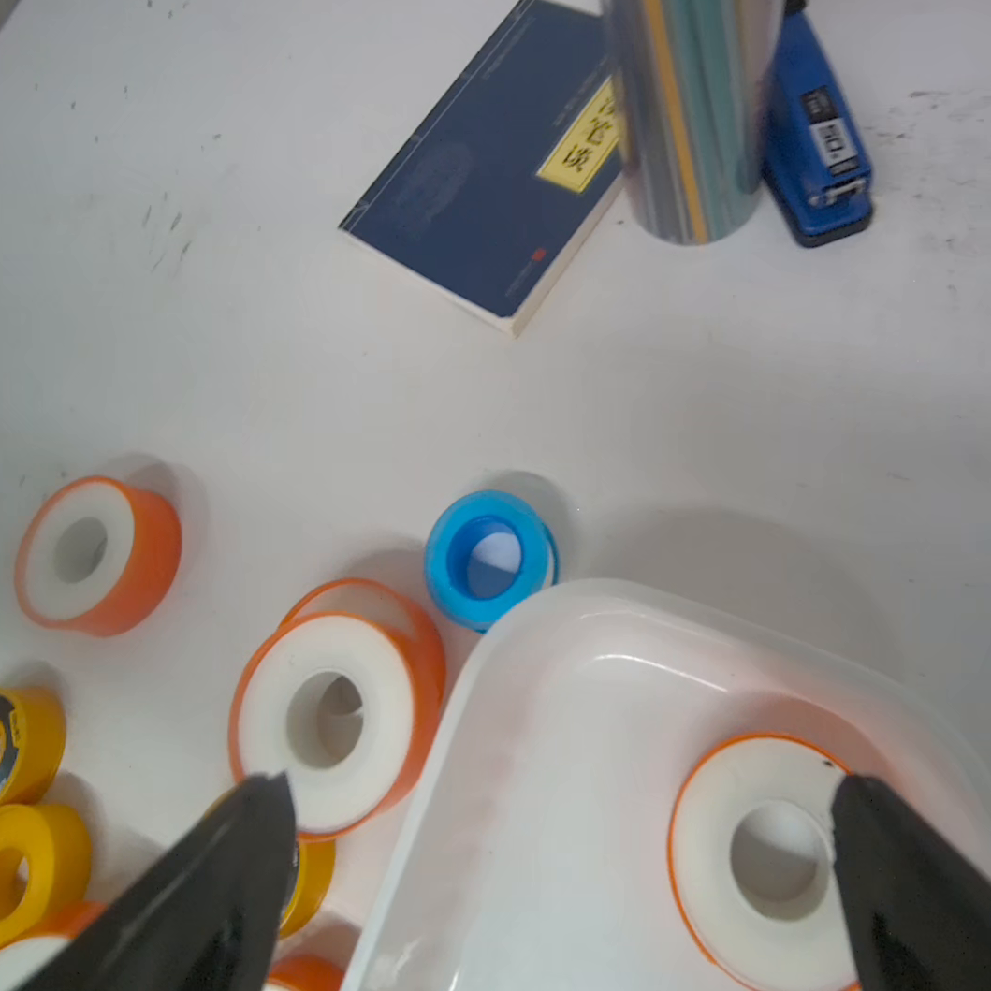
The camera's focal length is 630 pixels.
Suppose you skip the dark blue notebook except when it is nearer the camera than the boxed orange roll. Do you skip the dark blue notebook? yes
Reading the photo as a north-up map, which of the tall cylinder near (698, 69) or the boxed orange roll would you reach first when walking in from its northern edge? the tall cylinder
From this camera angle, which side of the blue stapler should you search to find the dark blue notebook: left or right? left
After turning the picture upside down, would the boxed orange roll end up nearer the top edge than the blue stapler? yes
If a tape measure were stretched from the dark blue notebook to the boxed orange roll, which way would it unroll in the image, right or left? right
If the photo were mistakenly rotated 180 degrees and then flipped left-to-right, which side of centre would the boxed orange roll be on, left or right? right
